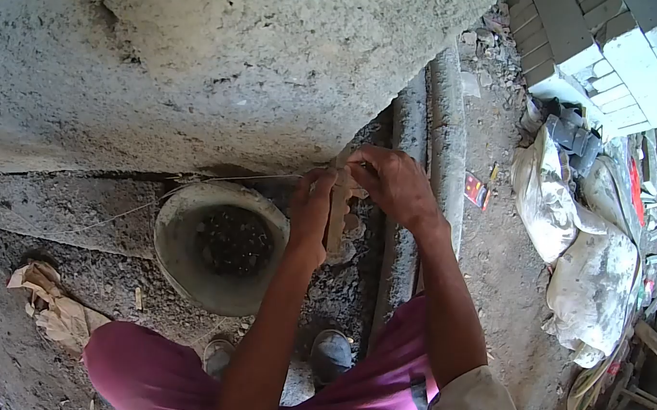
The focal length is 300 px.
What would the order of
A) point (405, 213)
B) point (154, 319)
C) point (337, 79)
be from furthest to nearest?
point (154, 319), point (405, 213), point (337, 79)

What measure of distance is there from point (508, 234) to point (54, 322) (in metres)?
1.482

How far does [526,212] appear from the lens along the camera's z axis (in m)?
0.824

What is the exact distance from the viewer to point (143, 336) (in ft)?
0.902

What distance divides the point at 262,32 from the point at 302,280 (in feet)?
0.949

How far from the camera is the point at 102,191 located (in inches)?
22.61

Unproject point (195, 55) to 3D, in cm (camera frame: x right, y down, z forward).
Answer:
(-8.6, -10.4, 16.7)

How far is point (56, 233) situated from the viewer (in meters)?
0.544

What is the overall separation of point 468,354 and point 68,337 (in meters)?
0.989

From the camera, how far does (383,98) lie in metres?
0.231

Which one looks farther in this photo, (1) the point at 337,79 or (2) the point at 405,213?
(2) the point at 405,213

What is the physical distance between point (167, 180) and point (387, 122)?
57.6 centimetres

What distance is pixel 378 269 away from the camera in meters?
0.714

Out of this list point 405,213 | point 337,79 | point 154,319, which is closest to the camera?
point 337,79

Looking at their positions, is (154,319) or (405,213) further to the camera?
(154,319)

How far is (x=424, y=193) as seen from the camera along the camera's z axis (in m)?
0.343

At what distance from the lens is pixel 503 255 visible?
0.865 meters

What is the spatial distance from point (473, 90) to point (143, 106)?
3.292ft

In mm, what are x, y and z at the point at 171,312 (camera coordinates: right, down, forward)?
(-385, 261, 623)

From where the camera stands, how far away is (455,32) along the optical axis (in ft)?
0.425

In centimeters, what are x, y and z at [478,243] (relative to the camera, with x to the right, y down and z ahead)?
(46.8, 10.9, 83.6)

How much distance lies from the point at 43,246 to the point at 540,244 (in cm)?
161.2
